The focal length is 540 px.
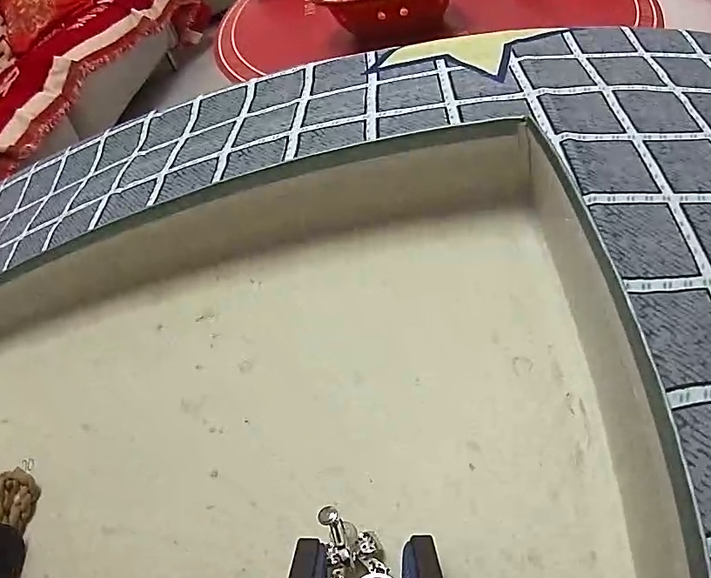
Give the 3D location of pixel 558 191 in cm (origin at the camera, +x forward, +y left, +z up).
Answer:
(15.4, -6.1, 3.2)

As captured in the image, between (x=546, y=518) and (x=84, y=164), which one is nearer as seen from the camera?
(x=546, y=518)

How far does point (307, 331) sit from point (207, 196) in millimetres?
65

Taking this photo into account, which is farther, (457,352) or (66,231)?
(66,231)

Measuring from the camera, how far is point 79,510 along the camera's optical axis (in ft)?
0.501

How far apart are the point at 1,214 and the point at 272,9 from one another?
659 millimetres

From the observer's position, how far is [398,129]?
0.807ft

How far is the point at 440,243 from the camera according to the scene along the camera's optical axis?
18.6cm

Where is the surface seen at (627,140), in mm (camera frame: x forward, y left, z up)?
(206, -114, 70)

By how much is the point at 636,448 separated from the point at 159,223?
0.177 metres

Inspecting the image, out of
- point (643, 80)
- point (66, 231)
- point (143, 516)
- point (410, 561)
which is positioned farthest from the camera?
point (66, 231)

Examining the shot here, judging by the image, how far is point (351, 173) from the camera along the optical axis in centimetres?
18.5

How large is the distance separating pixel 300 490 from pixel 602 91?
228 mm

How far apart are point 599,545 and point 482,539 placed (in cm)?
3.0

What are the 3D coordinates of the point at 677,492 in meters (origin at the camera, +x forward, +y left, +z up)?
(0.088, -0.065, -0.037)

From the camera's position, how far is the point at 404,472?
13.5cm

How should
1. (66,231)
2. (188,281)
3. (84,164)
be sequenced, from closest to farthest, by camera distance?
(188,281), (66,231), (84,164)

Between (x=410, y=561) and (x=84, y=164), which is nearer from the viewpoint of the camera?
(x=410, y=561)

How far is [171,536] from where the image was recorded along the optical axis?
0.452 feet

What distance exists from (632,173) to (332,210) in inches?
4.67

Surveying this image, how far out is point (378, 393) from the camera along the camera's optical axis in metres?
0.152

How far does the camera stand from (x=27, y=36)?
5.201 ft

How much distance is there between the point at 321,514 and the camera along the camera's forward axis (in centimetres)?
13.1
